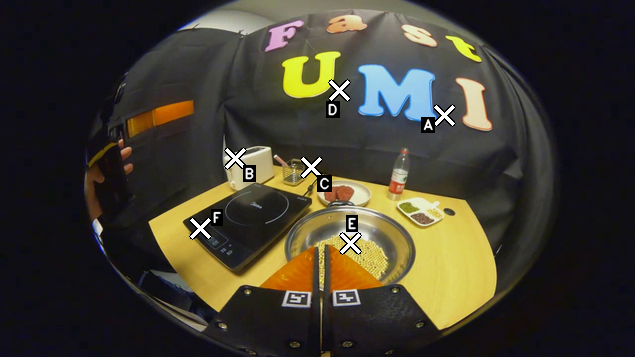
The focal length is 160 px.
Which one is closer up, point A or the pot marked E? pot marked E
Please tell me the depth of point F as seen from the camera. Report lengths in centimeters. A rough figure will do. 33
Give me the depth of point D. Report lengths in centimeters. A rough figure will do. 62
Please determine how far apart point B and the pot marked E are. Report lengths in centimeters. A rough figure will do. 54
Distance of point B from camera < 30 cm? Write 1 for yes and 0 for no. 0
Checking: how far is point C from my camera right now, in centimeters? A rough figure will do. 85
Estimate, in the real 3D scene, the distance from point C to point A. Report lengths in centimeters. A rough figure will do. 73
